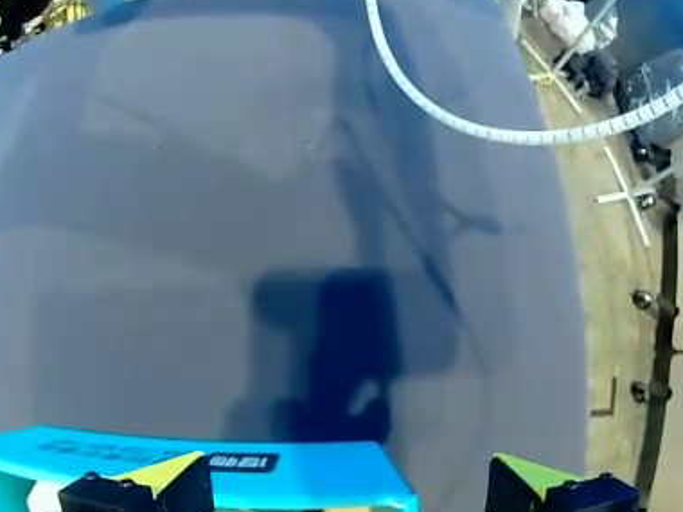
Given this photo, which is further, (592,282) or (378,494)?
(592,282)

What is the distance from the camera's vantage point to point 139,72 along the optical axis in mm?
411

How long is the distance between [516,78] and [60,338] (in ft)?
2.066

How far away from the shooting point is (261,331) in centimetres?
32.7

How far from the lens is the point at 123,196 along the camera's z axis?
36.0cm

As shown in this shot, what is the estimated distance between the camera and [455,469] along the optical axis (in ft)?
0.980

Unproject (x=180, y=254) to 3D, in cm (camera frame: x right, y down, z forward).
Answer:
(-15.4, -0.6, 34.4)

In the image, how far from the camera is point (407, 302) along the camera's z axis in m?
0.341

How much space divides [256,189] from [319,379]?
0.629 feet

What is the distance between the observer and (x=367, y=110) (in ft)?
1.311

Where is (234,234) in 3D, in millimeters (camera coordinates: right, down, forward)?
(-101, -22, 352)

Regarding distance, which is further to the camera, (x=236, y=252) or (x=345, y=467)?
(x=236, y=252)

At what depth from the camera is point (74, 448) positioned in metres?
0.222

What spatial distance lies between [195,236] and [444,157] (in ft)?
0.875

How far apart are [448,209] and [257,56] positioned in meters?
0.295

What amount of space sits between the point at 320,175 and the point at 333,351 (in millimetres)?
171

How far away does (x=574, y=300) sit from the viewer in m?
0.352

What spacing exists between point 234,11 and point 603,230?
1.440 m

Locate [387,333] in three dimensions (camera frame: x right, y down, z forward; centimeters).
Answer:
(4.1, 6.9, 33.2)

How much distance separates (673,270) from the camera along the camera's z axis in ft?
3.876

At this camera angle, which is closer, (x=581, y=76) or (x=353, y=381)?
(x=353, y=381)

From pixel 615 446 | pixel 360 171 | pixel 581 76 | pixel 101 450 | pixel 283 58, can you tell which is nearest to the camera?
pixel 101 450

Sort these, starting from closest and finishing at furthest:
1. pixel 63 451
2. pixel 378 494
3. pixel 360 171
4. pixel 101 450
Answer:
pixel 378 494 < pixel 63 451 < pixel 101 450 < pixel 360 171
